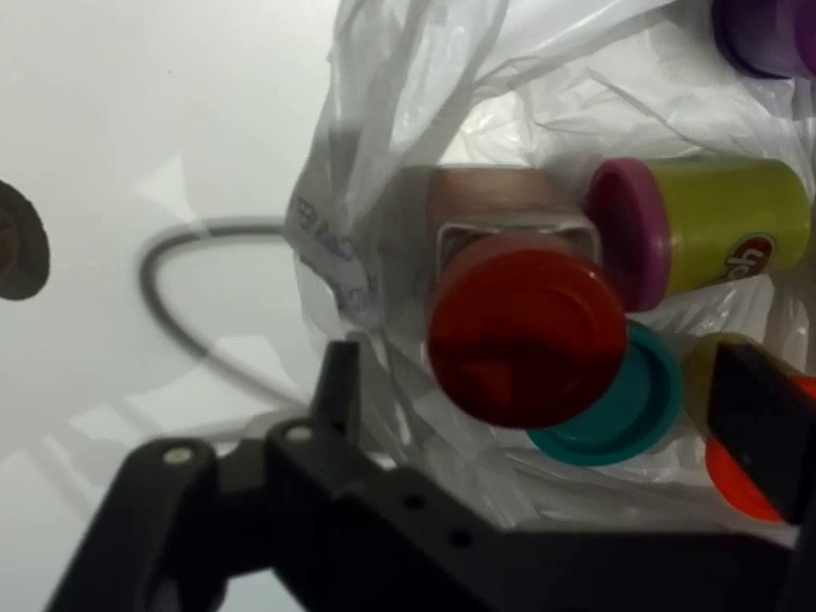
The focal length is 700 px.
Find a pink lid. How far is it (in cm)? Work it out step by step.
Position in the image: (626, 212)
Endpoints: (608, 161), (658, 304)
Apparent size = √((658 - 608)² + (304 - 161)²) = 151 px
Real size ≈ 4.8 cm
Distance from the camera = focal length · real size / apparent size = 700 · 4.8 / 151 = 22.3 cm
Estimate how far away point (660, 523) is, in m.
0.265
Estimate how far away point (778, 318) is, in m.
0.261
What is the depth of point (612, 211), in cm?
22.5
